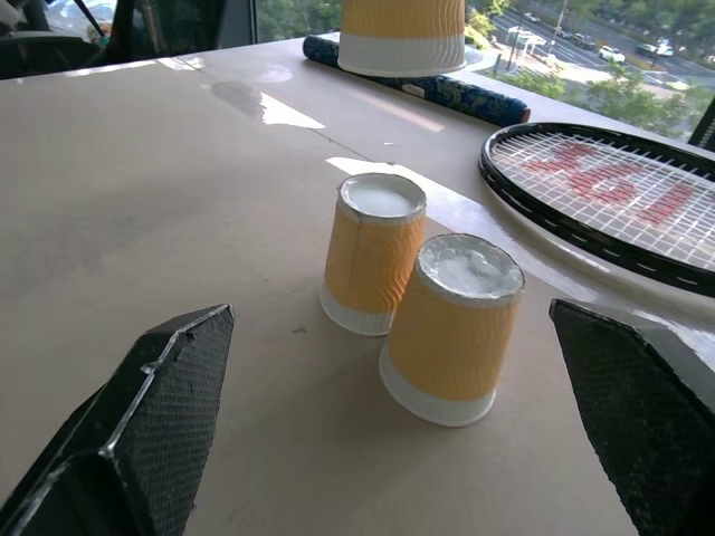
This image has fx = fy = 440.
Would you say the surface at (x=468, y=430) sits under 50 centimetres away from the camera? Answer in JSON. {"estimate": true}
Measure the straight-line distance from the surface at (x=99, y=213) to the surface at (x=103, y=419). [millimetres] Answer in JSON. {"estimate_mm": 356}
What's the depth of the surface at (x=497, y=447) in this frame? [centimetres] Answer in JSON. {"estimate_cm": 22.3}
